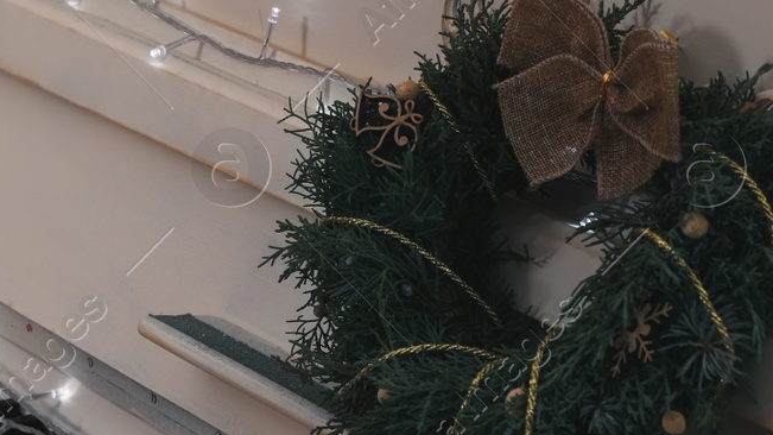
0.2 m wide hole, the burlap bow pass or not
Yes.
